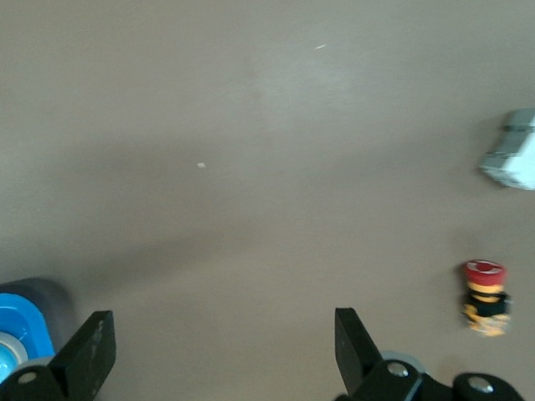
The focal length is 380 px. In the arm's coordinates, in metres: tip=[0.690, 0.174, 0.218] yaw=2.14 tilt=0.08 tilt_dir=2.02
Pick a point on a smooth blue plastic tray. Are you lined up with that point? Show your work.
Smooth blue plastic tray: pixel (11, 314)
Spot straight below the gripper: (218, 210)
Offset right in the image ≈ -0.209 m
Offset up in the image ≈ -0.097 m
Image right, in the arm's axes = (cos(yaw), sin(yaw)) = (cos(2.14), sin(2.14)) = (-0.539, 0.842)
Image up, in the arm's axes = (-sin(yaw), cos(yaw)) = (-0.842, -0.539)
Move = offset right × image right + offset up × image up = -0.209 × (-0.539, 0.842) + (-0.097) × (-0.842, -0.539) = (0.194, -0.124) m
New position = tip + move = (0.690, 0.174) + (0.194, -0.124) = (0.884, 0.050) m
Distance to move = √(0.194² + (-0.124)²) = 0.230 m
Lined up (within 0.02 m)? 0.230 ≥ 0.02, so no
